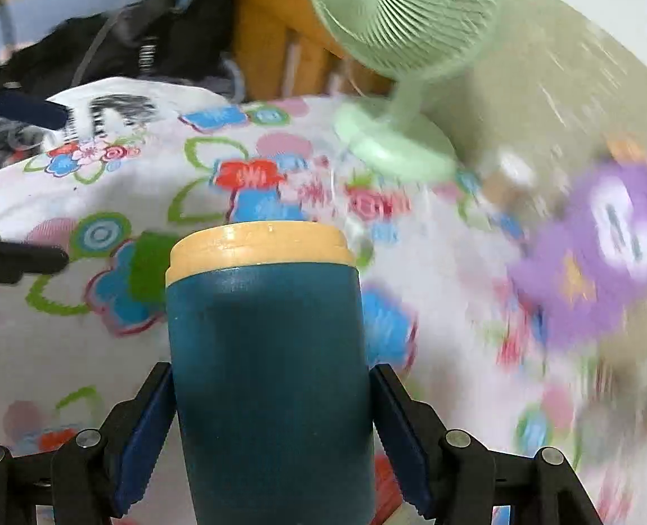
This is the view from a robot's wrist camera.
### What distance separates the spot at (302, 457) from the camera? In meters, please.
About 0.081 m from the camera.

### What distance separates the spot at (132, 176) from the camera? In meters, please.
About 0.293 m from the camera.

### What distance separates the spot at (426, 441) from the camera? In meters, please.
About 0.075 m from the camera.

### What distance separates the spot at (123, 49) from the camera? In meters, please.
About 0.686 m from the camera.

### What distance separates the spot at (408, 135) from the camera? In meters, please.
About 0.411 m from the camera.

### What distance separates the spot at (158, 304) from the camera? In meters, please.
About 0.228 m from the camera.

